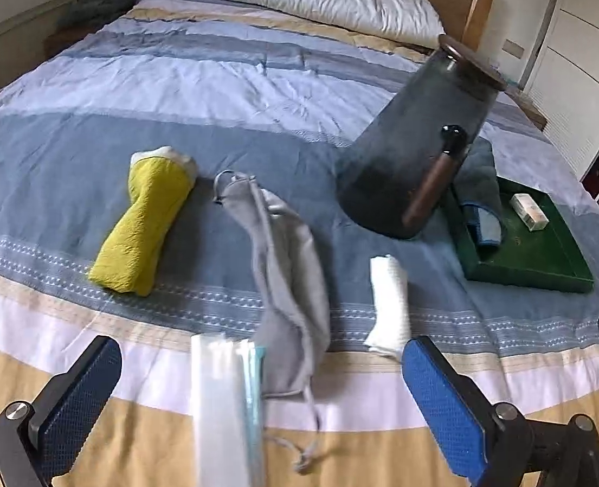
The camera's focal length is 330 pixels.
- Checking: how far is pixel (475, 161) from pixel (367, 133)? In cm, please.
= 18.8
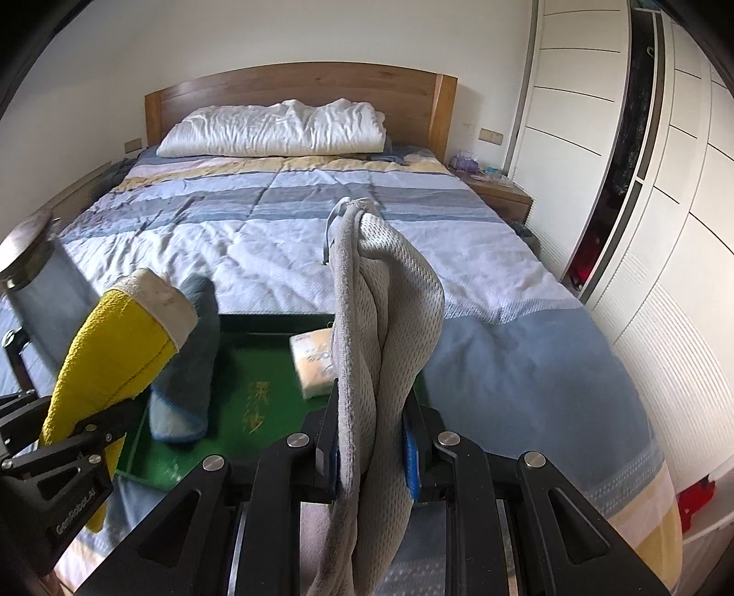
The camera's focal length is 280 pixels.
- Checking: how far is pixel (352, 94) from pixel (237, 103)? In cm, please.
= 65.8
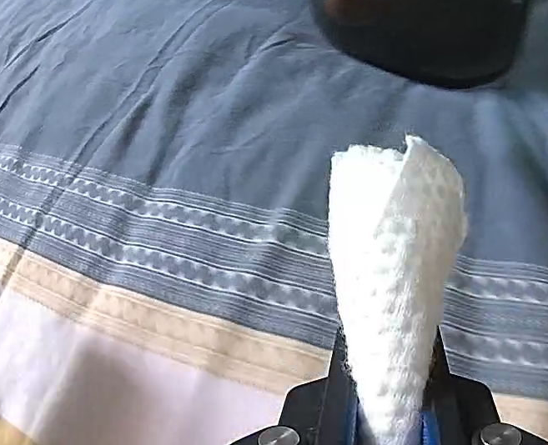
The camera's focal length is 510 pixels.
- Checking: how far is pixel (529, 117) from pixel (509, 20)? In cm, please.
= 6.1
